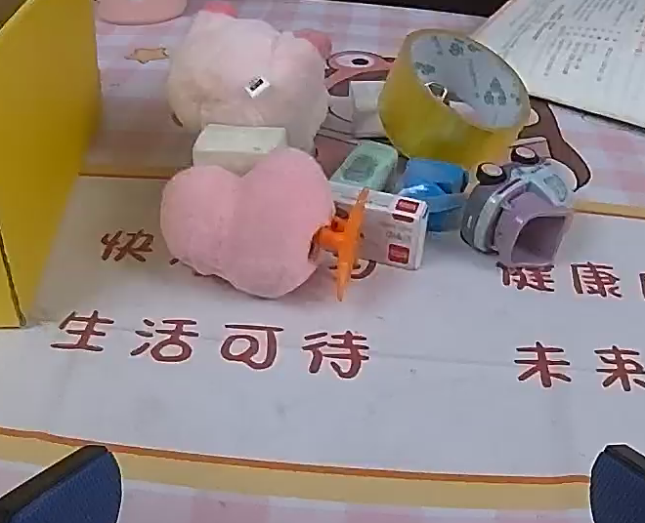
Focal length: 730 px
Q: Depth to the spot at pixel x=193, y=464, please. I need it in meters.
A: 0.252 meters
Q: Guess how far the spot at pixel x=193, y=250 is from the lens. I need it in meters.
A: 0.312 meters
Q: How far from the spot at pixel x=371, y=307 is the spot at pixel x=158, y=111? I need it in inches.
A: 9.3 inches
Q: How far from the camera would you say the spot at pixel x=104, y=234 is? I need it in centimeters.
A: 36.0 centimeters
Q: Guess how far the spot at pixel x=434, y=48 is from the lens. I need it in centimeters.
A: 42.0 centimeters
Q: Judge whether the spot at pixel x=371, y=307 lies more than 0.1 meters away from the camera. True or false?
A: true
